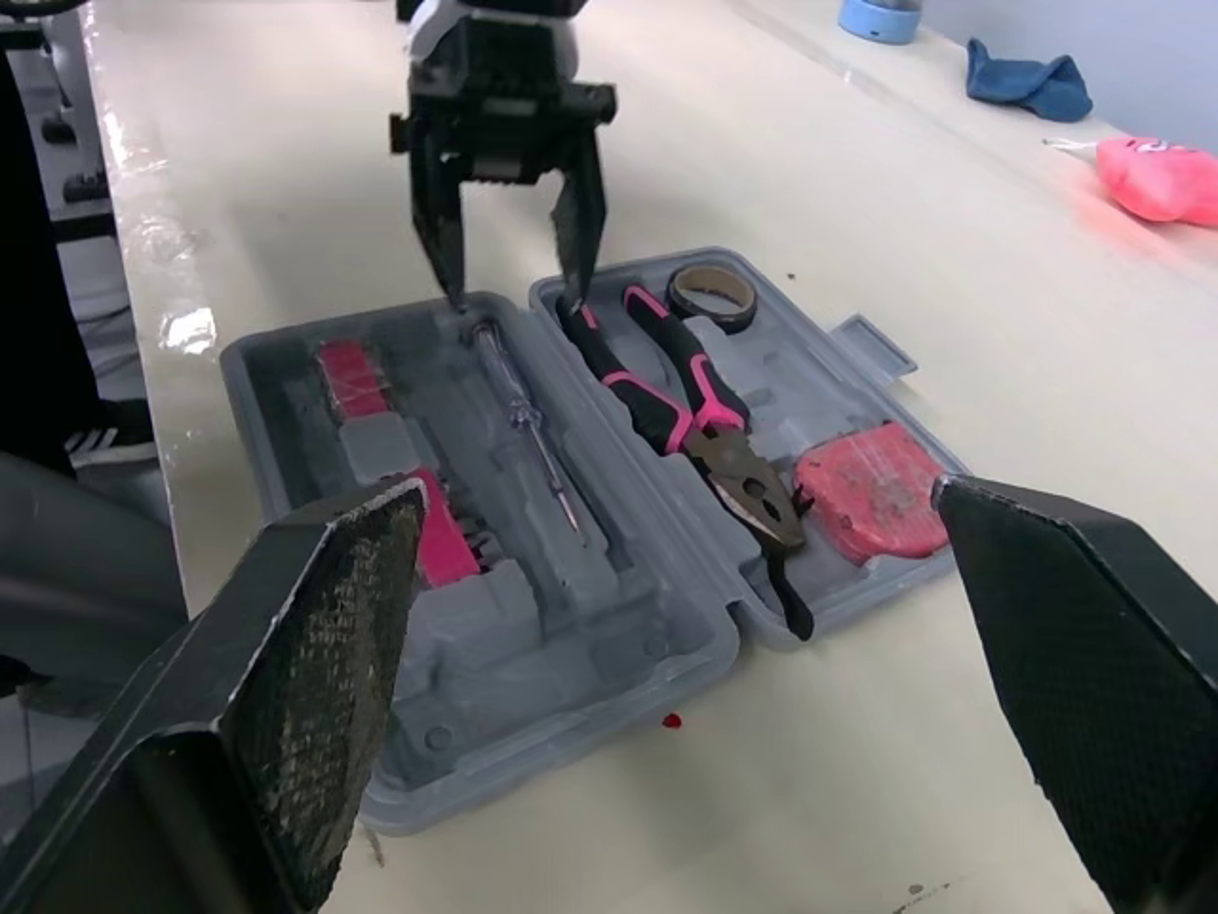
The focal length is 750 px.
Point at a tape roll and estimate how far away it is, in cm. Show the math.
Location: (714, 294)
Endpoints: (671, 277), (755, 310)
Size in the image = √((755 - 671)² + (310 - 277)²) = 90 px
Physical size ≈ 4.2 cm
Depth = focal length × physical size / size in the image = 750 × 4.2 / 90 = 35.0 cm
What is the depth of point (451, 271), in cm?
27.9
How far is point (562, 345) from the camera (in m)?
0.31
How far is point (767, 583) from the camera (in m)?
0.25
